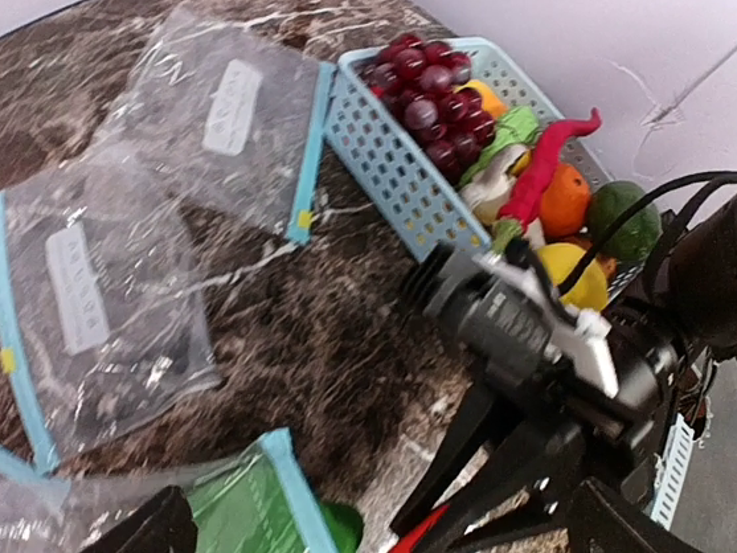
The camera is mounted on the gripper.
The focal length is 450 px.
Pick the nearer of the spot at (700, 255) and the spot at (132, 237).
spot at (700, 255)
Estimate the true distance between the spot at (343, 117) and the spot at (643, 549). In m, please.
0.35
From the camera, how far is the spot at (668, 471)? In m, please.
0.37
